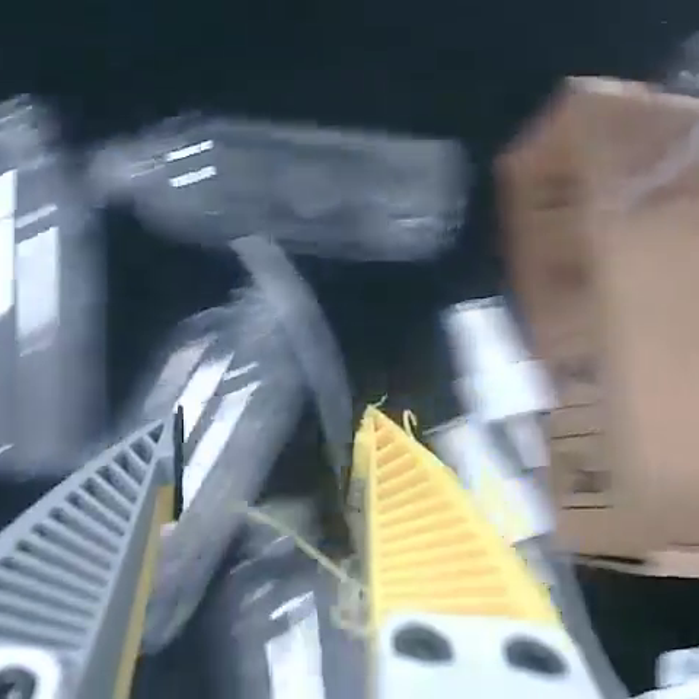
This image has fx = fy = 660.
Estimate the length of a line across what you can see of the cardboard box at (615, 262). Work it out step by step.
Physical span ≈ 15.9 cm
Opposite edges: (615, 80), (615, 564)
Apparent span = 564 - 80 = 484 px
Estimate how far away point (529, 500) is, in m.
0.214
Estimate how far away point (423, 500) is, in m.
0.105
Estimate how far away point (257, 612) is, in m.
0.202
